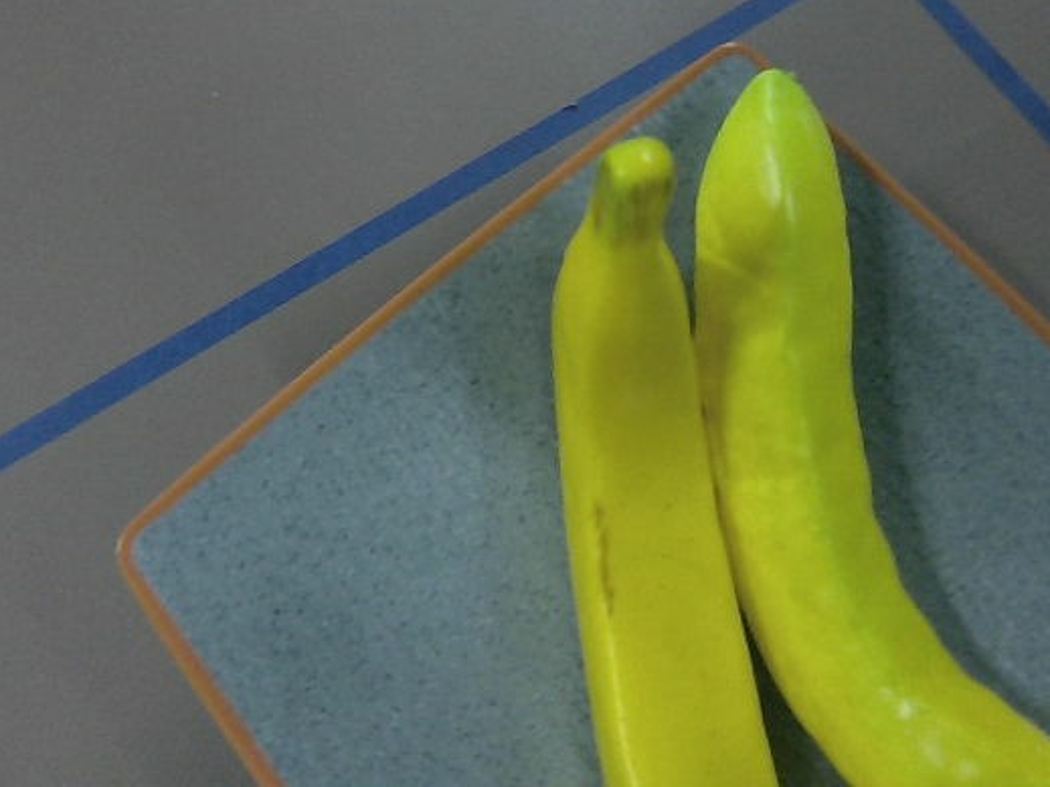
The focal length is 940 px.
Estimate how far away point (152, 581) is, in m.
0.269
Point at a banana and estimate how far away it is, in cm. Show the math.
Position in the image: (662, 634)
Endpoints: (563, 486), (707, 462)
Span in the image = √((707 − 563)² + (486 − 462)²) = 146 px
Physical span ≈ 3.8 cm
Depth = focal length × physical span ÷ span in the image = 940 × 3.8 ÷ 146 = 24.5 cm
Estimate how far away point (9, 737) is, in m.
0.271
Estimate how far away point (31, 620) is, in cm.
28.1
